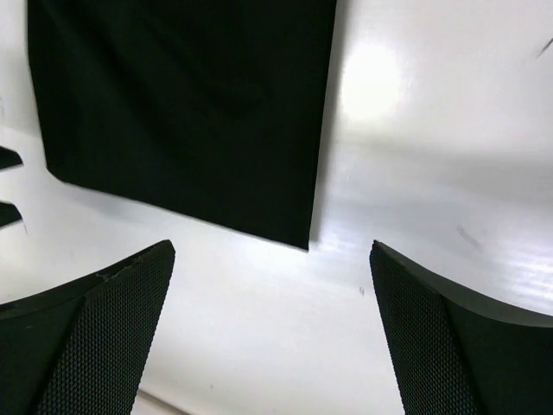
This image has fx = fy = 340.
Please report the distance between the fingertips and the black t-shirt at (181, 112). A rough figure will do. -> 5 inches
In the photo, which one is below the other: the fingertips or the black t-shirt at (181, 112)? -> the fingertips
